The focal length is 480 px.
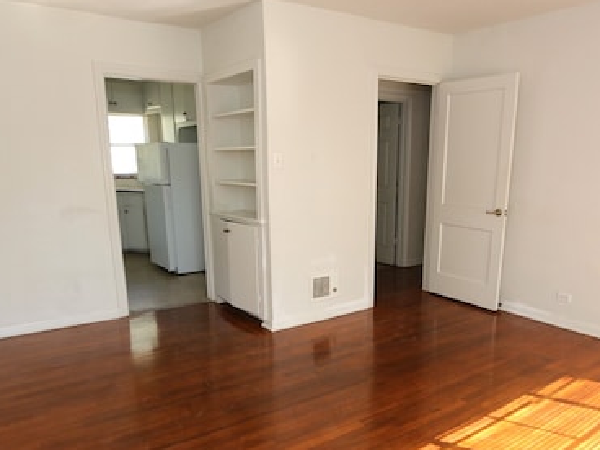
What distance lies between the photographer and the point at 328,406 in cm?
261

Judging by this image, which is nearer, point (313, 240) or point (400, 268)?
point (313, 240)

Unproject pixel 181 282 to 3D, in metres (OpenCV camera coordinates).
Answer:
(-1.29, 0.65, 5.33)

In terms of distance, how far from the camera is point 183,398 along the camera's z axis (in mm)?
2749

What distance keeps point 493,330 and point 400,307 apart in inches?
35.0

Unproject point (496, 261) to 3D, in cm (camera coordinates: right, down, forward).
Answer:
(172, 32, 407)

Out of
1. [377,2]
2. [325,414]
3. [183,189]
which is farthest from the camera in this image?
[183,189]

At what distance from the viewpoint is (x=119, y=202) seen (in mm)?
6782

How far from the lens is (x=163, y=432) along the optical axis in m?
2.41

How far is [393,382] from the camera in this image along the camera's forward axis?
9.46ft

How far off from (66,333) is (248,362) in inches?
63.2

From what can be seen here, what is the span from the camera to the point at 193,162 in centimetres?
569

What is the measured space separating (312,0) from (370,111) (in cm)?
99

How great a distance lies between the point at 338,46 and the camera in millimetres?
3807

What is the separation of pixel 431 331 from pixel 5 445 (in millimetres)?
2837

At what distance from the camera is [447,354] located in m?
3.27

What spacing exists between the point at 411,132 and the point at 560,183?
85.9 inches

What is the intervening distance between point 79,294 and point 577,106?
4.21 metres

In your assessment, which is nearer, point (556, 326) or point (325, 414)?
point (325, 414)

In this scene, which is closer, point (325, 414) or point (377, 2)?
point (325, 414)

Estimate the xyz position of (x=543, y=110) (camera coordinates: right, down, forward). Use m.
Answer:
(1.97, -0.92, 3.79)

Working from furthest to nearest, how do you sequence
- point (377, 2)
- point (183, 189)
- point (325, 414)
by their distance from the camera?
point (183, 189) > point (377, 2) > point (325, 414)

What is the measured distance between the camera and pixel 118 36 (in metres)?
3.96
